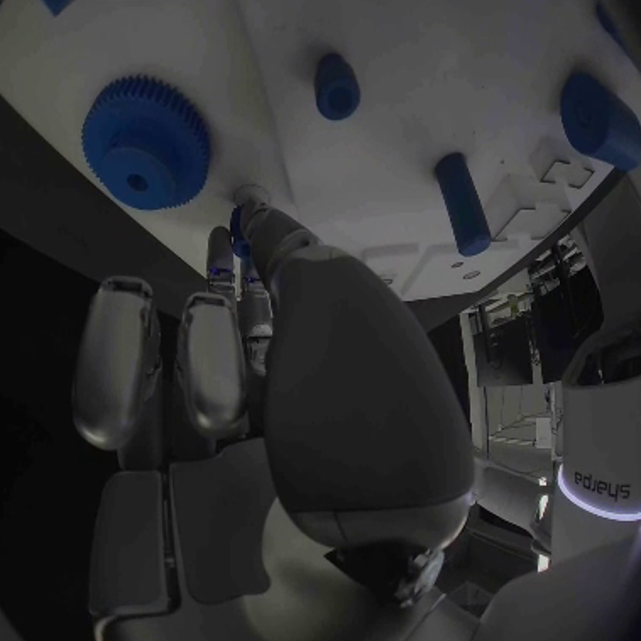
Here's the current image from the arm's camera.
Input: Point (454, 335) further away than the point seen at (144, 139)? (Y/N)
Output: Y
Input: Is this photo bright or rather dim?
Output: It is rather dim, with large parts of the scene in deep shadow.
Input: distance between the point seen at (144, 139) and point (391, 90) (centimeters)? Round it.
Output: 9 centimeters
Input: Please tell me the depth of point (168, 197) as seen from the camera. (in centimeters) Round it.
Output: 8 centimeters
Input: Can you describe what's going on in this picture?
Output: A dark robotic hand with silver-backed fingers is reaching toward a pale work surface and seems to be pinching a small blue item. Several blue parts are on the surface, including a toothed wheel and some cylindrical pieces. To the right there is a white robot body with a glowing ring, with part of a room behind it.
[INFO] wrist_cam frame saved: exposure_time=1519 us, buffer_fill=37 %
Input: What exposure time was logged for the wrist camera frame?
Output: The logged exposure time was 1519 us.
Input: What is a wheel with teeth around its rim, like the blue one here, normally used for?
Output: Transmitting rotation between machine parts
